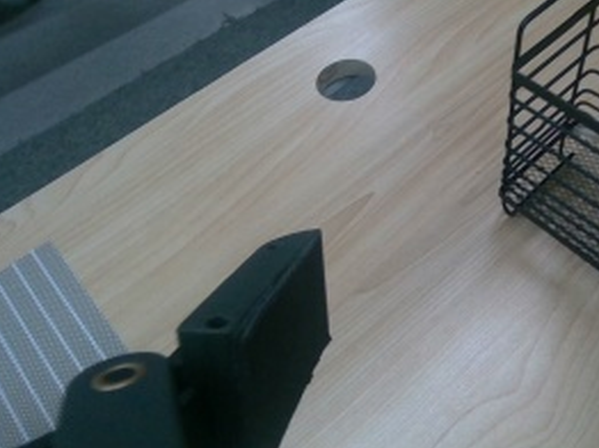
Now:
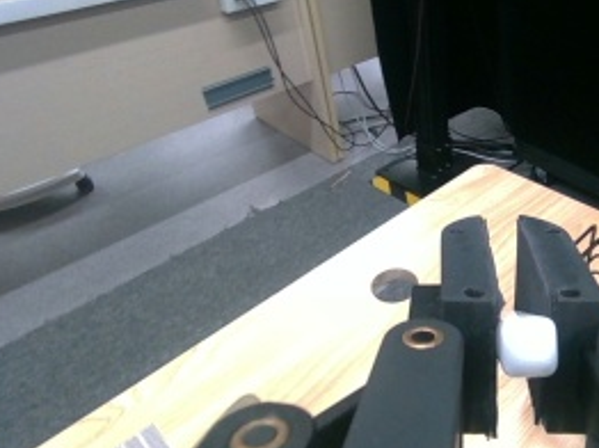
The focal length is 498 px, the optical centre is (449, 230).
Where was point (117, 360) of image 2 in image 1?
hidden
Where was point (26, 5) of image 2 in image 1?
out of view
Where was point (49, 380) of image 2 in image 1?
hidden
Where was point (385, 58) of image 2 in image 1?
out of view
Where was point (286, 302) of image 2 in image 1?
[211, 101]
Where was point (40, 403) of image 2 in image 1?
hidden
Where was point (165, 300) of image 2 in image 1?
[141, 120]
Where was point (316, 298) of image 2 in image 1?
[248, 95]
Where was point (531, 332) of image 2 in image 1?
moved
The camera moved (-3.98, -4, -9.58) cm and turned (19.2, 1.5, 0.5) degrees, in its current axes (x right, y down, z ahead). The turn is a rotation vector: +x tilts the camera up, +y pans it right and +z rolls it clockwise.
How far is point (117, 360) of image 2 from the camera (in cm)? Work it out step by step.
In image 1: hidden, so can't triangulate
Estimated depth ≈ 117.1 cm
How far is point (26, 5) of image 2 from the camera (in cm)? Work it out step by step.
In image 1: out of view, so can't triangulate
Estimated depth ≈ 103.7 cm
